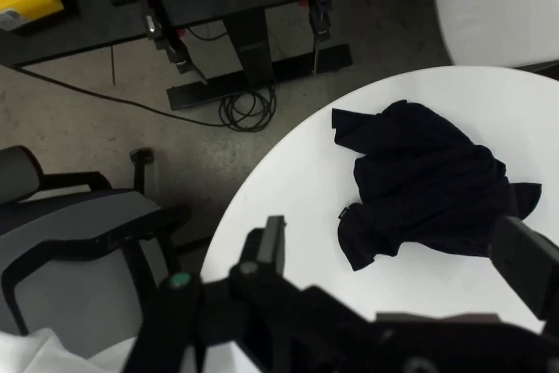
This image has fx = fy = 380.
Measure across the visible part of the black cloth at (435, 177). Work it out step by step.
Real size ≈ 22.0 cm
Edges: (428, 108), (443, 251)
Size in the image = √((443 - 428)² + (251 - 108)²) = 144 px
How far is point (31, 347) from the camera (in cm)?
32.4
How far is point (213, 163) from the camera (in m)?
1.439
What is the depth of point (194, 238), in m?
1.435
